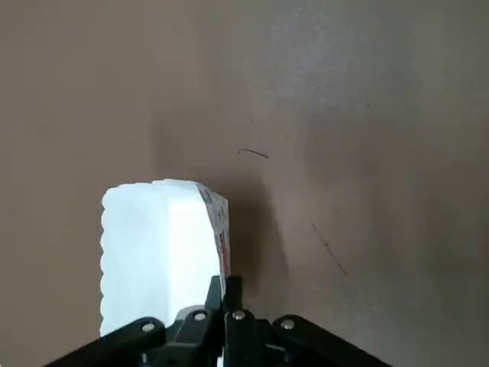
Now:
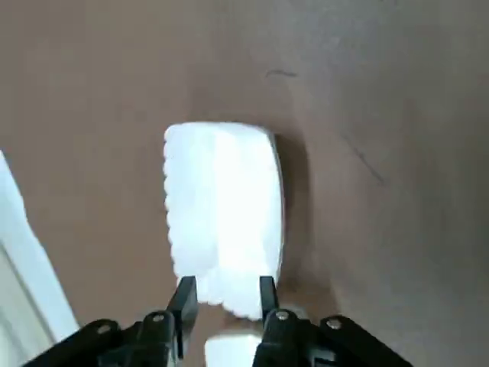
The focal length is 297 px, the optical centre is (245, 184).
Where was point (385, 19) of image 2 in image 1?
[356, 120]
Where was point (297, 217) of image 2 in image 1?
[259, 298]
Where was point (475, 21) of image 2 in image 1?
[438, 137]
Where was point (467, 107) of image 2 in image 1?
[430, 215]
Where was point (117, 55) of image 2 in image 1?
[83, 107]
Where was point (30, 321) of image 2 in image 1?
out of view
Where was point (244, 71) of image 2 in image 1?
[214, 145]
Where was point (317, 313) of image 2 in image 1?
out of view
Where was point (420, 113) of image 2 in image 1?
[386, 214]
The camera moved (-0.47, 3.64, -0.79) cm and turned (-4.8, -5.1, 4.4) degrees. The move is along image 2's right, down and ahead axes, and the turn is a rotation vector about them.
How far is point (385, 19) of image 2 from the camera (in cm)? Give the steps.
Match in image 1: (356, 120)
Lens distortion: small
Corrected for the turn = (356, 120) rotated by (4.8, 5.1, -4.4) degrees = (384, 80)
Shift in y = 80 − 19 = 61 px
Pixels from centre = 80 − 184 = -104 px
Depth = (focal length × move down − pixels from centre × move ahead) / shift = (297 × 3.64 − (-104) × (-0.79)) / 61 = (1081.08 − 82.16) / 61 = 998.92 / 61 = 16.4 cm
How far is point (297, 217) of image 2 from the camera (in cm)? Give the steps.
Match in image 1: (259, 298)
Lens distortion: small
Corrected for the turn = (259, 298) rotated by (4.8, 5.1, -4.4) degrees = (293, 269)
Shift in y = 269 − 217 = 52 px
Pixels from centre = 269 − 184 = 85 px
Depth = (focal length × move down − pixels from centre × move ahead) / shift = (297 × 3.64 − 85 × (-0.79)) / 52 = (1081.08 − (-67.15)) / 52 = 1148.23 / 52 = 22.1 cm
